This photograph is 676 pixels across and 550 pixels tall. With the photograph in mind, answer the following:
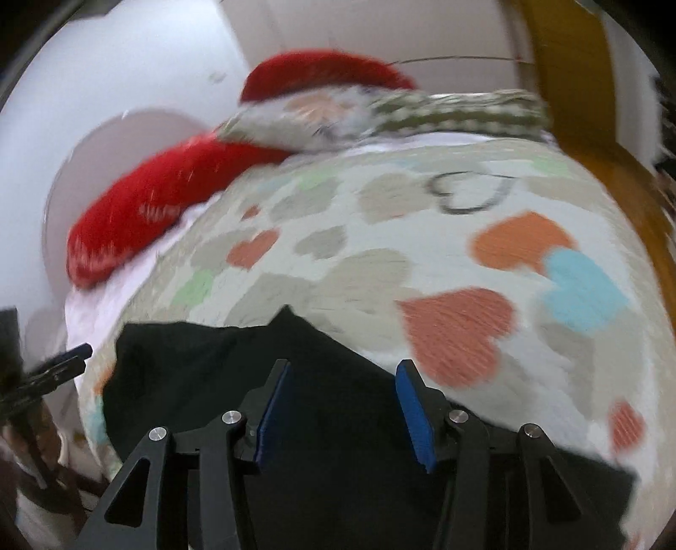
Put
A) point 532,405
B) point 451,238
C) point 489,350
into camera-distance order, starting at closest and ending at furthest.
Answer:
point 532,405 → point 489,350 → point 451,238

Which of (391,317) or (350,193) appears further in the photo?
(350,193)

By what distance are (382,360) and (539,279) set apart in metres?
0.154

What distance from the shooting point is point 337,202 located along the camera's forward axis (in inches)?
14.61

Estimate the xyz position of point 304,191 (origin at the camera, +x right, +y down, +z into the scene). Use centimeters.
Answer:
(-6.2, -19.2, 42.8)

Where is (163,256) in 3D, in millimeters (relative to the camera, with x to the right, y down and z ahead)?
(-381, -96, 464)

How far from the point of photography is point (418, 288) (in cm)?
22.0

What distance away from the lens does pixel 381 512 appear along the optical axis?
4.42 inches

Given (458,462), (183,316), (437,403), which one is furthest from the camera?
(183,316)

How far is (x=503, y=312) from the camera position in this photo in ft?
0.572

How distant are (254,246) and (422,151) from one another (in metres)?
0.348

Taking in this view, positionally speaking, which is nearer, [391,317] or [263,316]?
[391,317]

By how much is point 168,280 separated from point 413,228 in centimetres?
42.9

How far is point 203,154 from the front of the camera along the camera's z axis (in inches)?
23.04

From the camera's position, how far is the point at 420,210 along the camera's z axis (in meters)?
0.296

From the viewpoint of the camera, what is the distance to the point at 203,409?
18.5cm

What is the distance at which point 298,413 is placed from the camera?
0.543 feet

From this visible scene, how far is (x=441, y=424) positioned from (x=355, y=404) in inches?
3.69

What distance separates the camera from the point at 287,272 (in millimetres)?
298

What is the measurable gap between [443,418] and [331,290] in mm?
190

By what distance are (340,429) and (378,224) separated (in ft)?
0.771

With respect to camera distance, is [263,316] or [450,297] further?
[263,316]

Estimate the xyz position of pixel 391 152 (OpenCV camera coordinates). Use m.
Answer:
(0.103, -0.292, 0.451)
